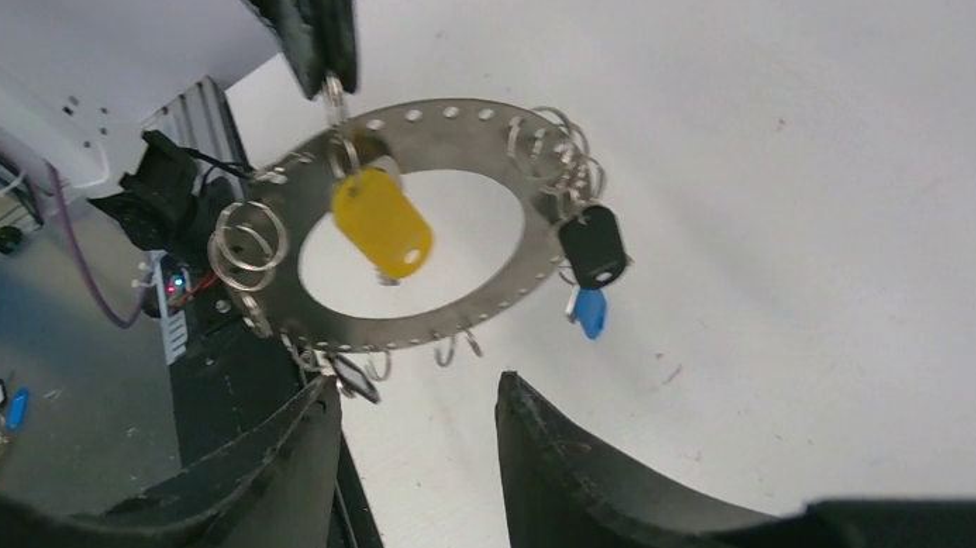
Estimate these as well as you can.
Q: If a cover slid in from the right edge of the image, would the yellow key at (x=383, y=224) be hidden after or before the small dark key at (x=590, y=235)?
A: after
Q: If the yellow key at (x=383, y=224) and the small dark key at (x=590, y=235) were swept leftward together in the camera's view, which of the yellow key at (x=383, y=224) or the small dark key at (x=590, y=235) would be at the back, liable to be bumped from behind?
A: the small dark key
